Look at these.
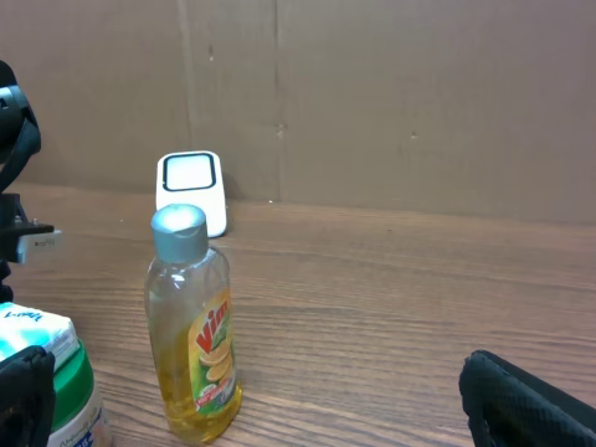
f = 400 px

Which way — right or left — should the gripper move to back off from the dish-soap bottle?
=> right
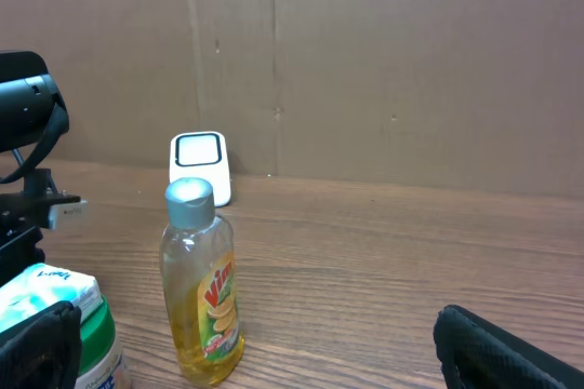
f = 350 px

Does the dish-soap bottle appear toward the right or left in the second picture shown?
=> left
